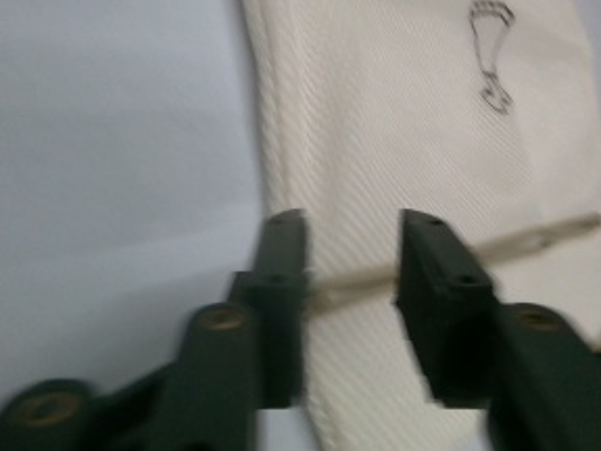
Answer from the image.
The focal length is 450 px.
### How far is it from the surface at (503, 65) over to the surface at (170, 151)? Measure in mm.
I'd say 249 millimetres.

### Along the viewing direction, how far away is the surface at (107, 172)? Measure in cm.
It's about 12.5 centimetres away.

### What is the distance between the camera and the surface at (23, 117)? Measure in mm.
Maybe 111 millimetres.

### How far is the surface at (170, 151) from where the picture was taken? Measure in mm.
Somewhere near 137 millimetres.

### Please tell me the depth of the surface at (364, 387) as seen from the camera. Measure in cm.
About 17.4 centimetres.

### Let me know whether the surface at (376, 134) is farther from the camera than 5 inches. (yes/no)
Yes.

